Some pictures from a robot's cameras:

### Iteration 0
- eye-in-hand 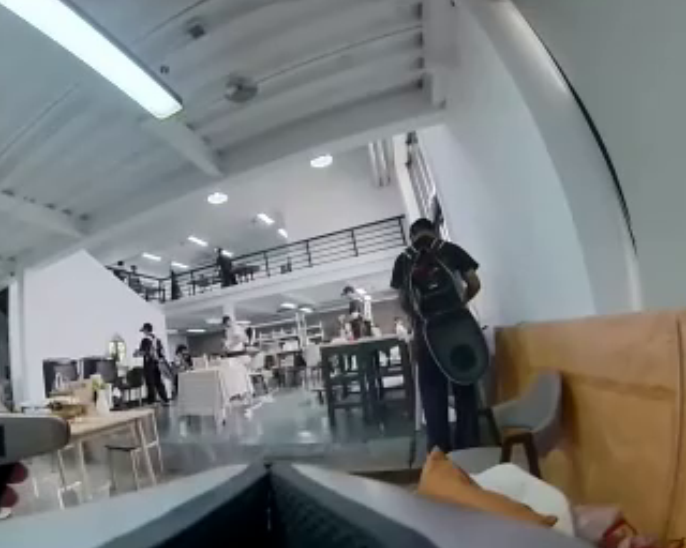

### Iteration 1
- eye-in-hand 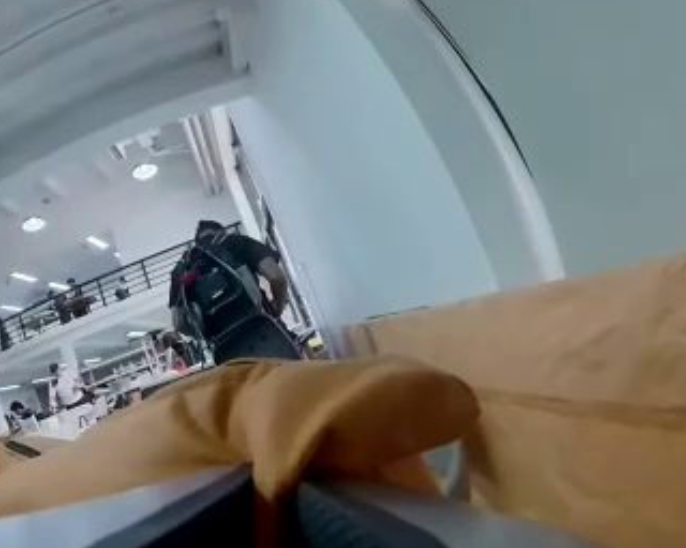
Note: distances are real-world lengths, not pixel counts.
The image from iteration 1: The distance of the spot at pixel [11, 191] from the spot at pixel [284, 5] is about 2.03m.
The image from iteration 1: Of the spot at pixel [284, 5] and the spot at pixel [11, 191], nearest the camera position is the spot at pixel [284, 5].
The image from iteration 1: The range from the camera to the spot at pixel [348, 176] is 1.21m.
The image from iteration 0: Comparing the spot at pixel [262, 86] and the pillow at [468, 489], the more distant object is the spot at pixel [262, 86].
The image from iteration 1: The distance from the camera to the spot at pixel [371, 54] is 0.78m.
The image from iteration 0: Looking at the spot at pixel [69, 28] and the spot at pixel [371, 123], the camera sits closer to the spot at pixel [69, 28].
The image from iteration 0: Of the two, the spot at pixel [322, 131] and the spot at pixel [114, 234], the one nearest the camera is the spot at pixel [322, 131].
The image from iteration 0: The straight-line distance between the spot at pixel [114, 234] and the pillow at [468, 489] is 3.74m.
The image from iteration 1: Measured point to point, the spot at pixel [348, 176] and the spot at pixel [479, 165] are 0.56m apart.
